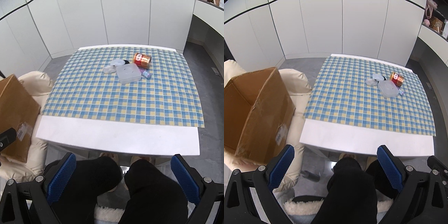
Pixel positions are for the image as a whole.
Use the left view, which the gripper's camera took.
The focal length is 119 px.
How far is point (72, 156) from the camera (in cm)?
10.5
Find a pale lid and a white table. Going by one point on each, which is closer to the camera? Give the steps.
Pale lid: pixel (118, 62), depth ≈ 42.5 cm
White table: pixel (118, 137), depth ≈ 32.9 cm
Compare the depths: 32.9 < 42.5
Answer: white table
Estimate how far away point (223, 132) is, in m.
0.75
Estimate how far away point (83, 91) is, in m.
0.41
